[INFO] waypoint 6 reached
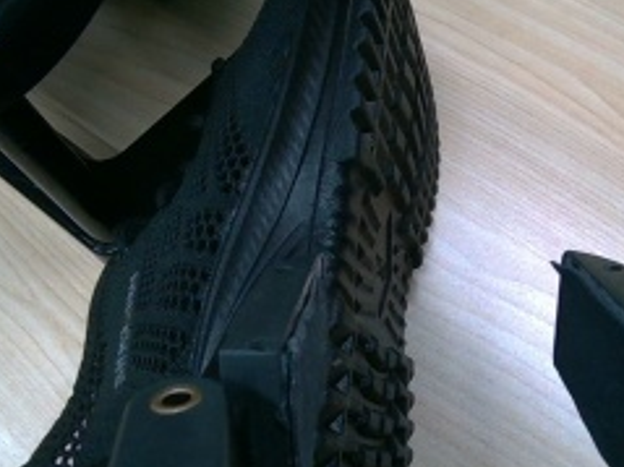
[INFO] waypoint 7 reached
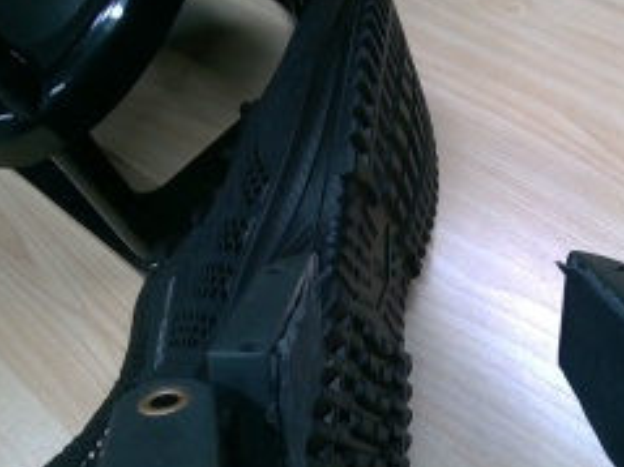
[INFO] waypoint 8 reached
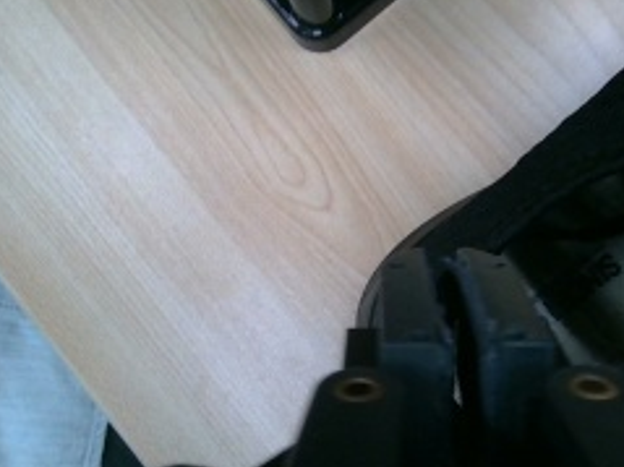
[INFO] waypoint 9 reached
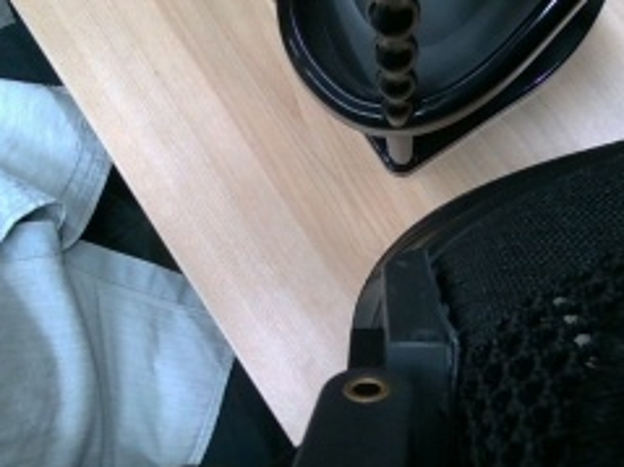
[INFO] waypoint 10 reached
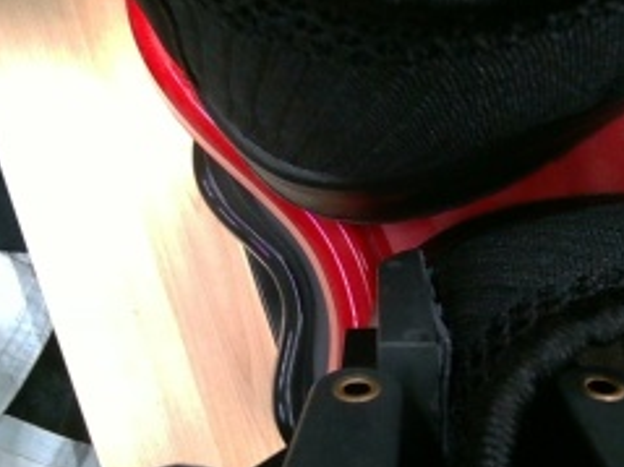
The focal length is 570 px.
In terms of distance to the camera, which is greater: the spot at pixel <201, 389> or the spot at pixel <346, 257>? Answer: Comparing the spot at pixel <346, 257> and the spot at pixel <201, 389>, the more distant object is the spot at pixel <201, 389>.
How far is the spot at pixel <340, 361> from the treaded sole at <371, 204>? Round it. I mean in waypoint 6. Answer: A straight line from the spot at pixel <340, 361> to the treaded sole at <371, 204> would be 6 cm long.
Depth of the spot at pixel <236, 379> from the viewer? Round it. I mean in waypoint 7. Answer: The depth of the spot at pixel <236, 379> is 7 cm.
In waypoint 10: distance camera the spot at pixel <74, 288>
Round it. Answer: The estimated depth of the spot at pixel <74, 288> from the camera is 45 cm.
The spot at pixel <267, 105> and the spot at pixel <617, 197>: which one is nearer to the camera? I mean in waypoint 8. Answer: Out of the spot at pixel <267, 105> and the spot at pixel <617, 197>, closest to the camera is the spot at pixel <617, 197>.
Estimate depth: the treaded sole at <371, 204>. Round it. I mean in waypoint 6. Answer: The treaded sole at <371, 204> appears at a camera distance of 16 cm.
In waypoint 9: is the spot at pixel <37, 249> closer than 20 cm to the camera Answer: no
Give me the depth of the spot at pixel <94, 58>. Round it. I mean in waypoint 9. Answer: From the lens, the spot at pixel <94, 58> is about 42 cm away.
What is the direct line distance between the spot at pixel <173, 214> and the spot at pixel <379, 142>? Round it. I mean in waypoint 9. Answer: The spot at pixel <379, 142> lies at a distance from the spot at pixel <173, 214> of about 15 cm.
